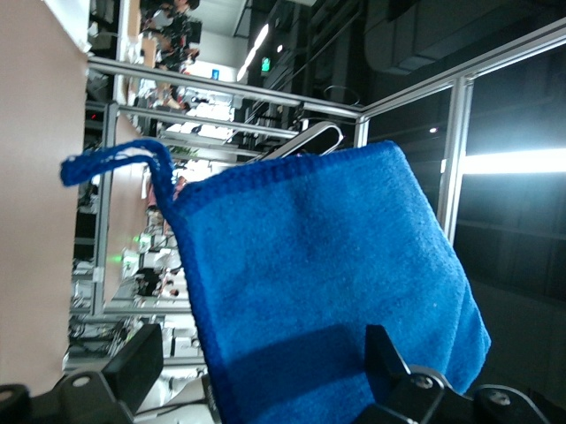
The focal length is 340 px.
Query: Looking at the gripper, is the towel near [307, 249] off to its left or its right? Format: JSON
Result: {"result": "right"}
